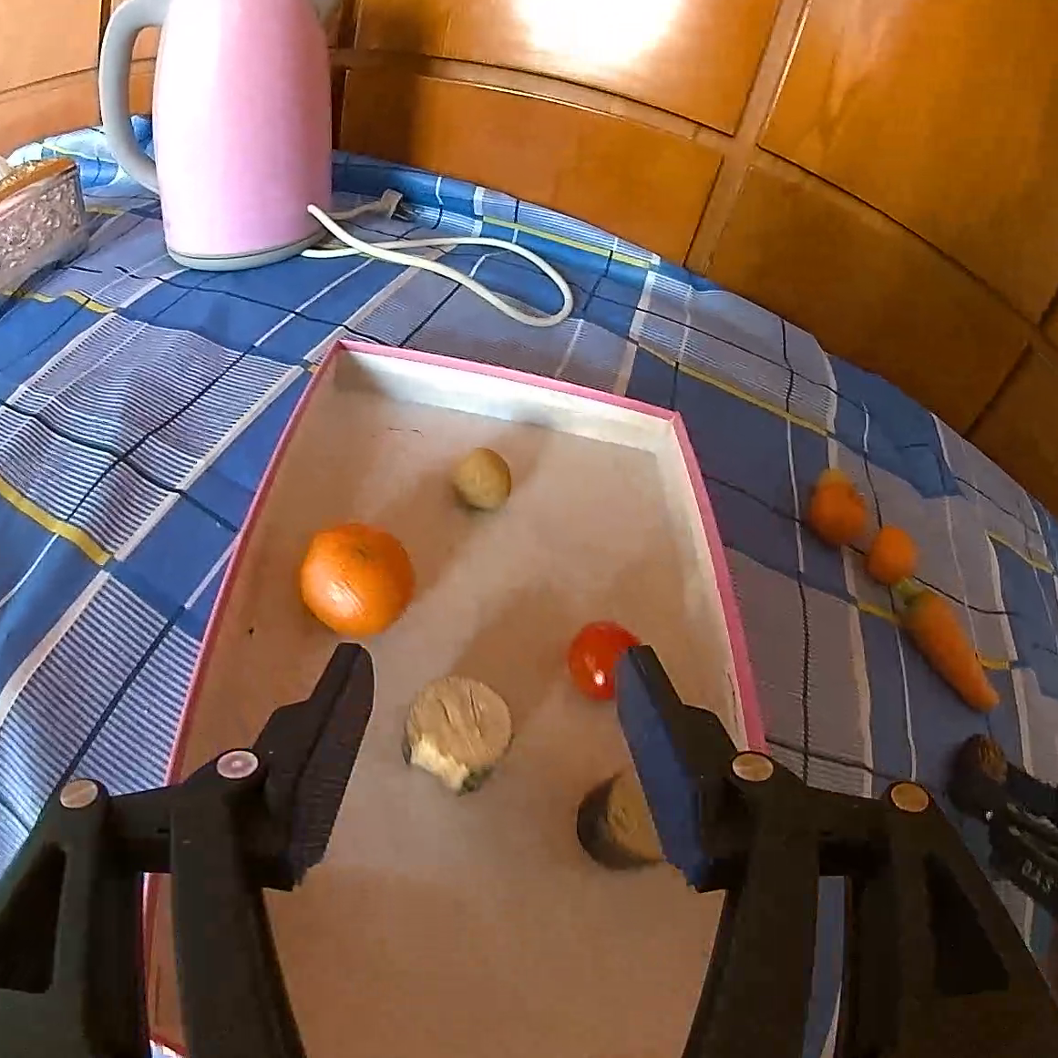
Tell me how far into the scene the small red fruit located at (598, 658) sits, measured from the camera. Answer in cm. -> 19.1cm
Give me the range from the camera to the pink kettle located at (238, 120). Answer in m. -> 0.289m
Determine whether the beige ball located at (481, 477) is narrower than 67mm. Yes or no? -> Yes
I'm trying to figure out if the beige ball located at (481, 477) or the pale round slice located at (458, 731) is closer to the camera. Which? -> The pale round slice
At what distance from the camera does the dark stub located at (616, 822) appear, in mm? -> 147mm
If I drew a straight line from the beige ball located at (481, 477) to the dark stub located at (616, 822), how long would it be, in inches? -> 5.8in
